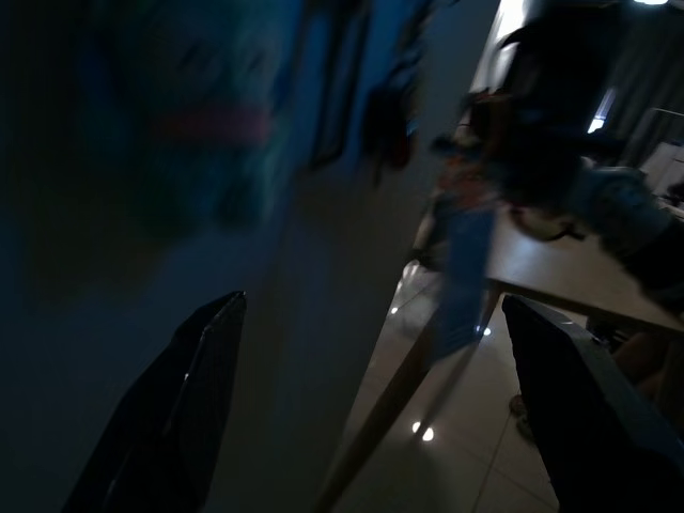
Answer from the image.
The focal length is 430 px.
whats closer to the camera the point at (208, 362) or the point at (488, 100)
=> The point at (208, 362).
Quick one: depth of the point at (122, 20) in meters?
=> 0.111 metres.
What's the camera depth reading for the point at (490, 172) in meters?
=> 0.301 metres.
